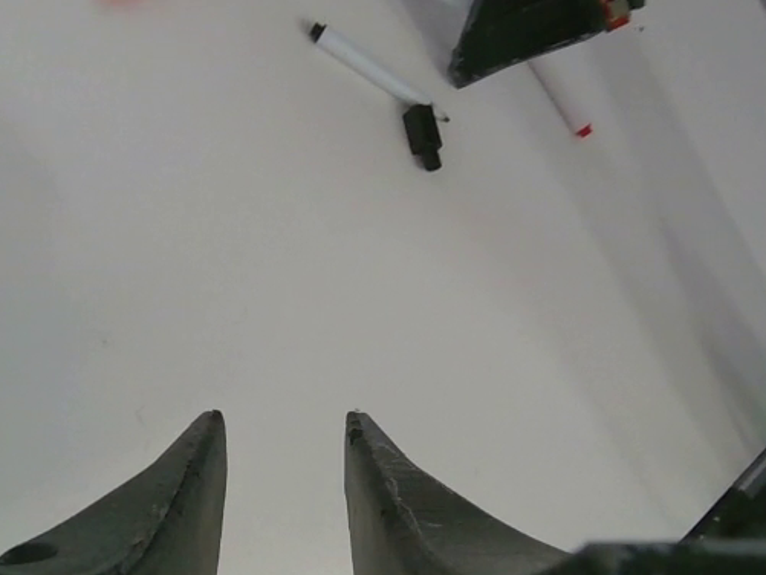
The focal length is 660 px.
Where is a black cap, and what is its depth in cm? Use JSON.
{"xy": [419, 118], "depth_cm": 33.6}
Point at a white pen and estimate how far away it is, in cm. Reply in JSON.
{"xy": [326, 35], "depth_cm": 32.6}
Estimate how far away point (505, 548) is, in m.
0.075
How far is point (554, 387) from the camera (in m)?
0.345
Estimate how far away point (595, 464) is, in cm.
34.6
